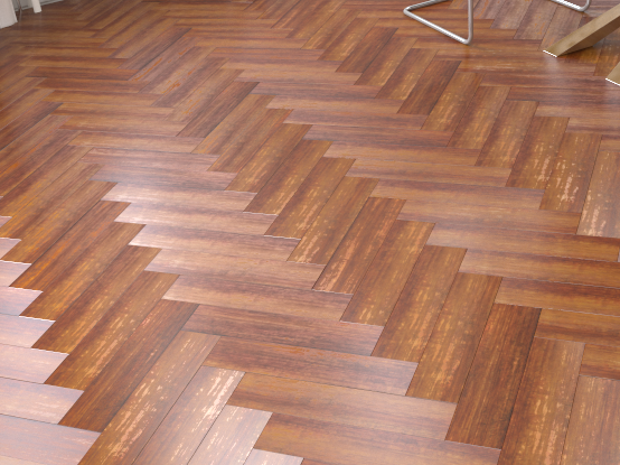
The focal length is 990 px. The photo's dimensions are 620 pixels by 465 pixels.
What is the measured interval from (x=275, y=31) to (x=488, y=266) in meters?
2.42

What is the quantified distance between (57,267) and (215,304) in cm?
63

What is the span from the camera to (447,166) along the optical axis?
354cm

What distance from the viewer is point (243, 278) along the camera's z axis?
3.05m

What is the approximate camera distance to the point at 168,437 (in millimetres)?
2466

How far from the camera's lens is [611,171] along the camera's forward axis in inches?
133

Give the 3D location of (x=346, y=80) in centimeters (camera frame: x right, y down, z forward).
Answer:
(16, -66, 434)

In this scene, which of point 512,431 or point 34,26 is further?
point 34,26

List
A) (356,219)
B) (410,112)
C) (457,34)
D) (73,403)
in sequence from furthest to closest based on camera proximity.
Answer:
1. (457,34)
2. (410,112)
3. (356,219)
4. (73,403)

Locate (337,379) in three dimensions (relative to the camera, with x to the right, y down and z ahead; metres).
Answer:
(0.07, 0.38, 2.59)

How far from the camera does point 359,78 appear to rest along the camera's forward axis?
171 inches

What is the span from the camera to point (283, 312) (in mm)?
2877

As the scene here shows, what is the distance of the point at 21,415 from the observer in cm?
261

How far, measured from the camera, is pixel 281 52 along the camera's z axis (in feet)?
15.5

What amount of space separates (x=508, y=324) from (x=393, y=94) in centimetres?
167

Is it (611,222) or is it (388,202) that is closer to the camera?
(611,222)

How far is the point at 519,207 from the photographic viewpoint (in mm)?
3233

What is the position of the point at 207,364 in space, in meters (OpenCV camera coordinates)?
(-0.28, 0.36, 2.70)

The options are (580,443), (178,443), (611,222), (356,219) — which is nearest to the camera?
(580,443)

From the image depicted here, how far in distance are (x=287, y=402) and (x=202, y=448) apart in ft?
0.82

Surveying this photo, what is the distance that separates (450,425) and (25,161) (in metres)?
2.30

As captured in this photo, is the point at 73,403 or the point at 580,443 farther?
the point at 73,403

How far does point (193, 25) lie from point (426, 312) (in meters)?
2.93
